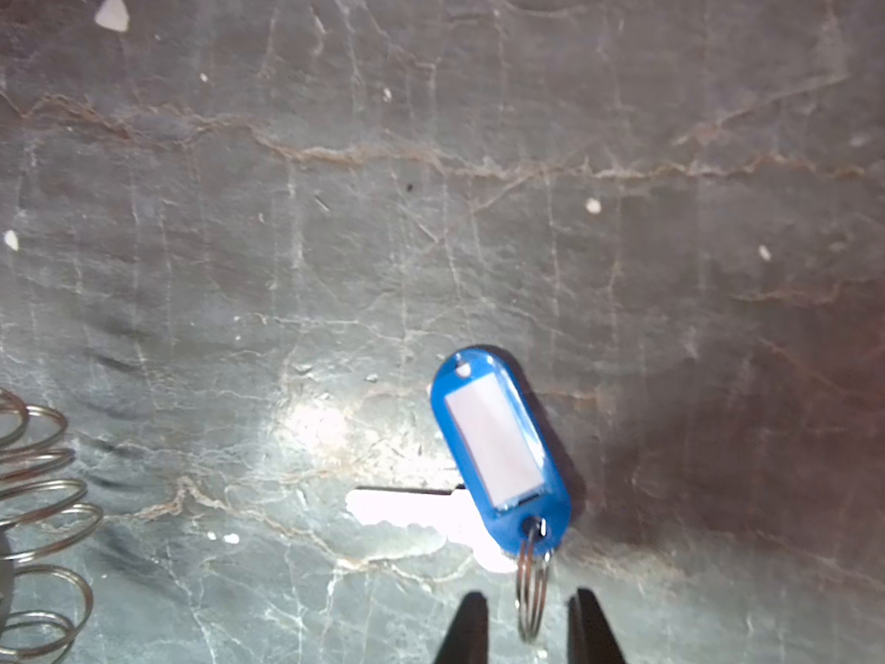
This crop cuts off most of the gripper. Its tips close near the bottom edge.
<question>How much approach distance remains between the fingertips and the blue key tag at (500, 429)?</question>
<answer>4 cm.</answer>
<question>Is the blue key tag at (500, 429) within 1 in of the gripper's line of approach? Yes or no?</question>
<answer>Yes.</answer>
